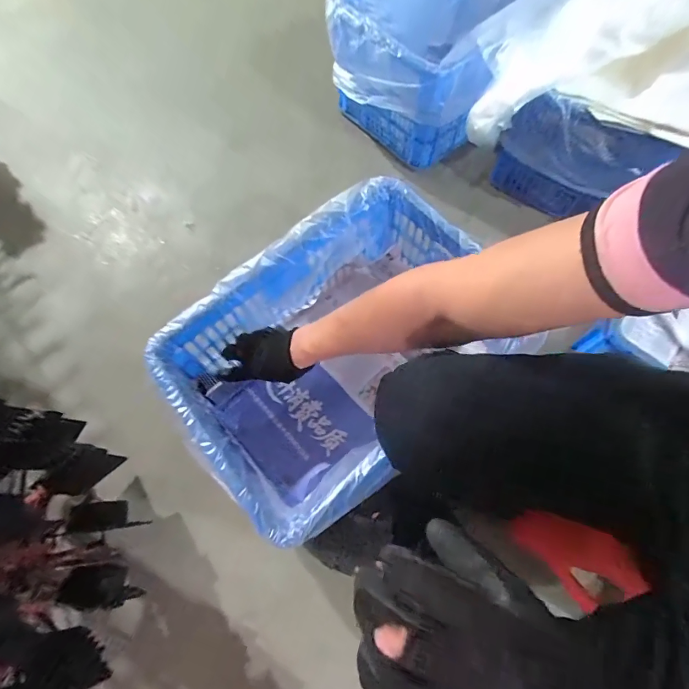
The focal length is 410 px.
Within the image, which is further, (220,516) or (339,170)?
(339,170)

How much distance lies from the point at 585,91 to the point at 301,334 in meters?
0.700

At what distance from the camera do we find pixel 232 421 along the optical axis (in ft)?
2.415

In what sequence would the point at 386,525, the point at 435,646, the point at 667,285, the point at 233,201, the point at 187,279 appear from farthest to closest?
the point at 233,201, the point at 187,279, the point at 386,525, the point at 667,285, the point at 435,646

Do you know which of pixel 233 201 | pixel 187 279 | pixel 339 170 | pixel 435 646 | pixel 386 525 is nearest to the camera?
pixel 435 646

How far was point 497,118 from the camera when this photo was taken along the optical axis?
2.624 ft

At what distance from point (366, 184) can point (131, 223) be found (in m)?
0.665

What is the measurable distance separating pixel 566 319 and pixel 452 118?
0.794m

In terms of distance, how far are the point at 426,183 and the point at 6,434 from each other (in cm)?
105.1

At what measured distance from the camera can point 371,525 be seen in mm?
692

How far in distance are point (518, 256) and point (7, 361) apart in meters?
1.020

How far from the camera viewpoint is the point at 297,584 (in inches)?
28.14

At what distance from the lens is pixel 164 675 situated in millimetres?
664

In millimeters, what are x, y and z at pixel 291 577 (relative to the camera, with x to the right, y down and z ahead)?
(-93, 409, 718)

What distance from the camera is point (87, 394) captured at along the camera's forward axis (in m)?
0.838

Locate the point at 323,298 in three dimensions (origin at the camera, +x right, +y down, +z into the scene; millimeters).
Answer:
(-41, -92, 822)

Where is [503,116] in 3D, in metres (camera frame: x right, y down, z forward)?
(0.309, -0.443, 0.793)

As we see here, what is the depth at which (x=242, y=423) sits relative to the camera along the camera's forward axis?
72.8 centimetres

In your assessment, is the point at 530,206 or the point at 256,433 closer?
the point at 256,433

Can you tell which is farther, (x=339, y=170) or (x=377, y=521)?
(x=339, y=170)

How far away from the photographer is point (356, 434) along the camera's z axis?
2.368 feet

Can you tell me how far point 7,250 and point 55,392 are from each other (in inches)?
15.37

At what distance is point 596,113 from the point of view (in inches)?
30.26
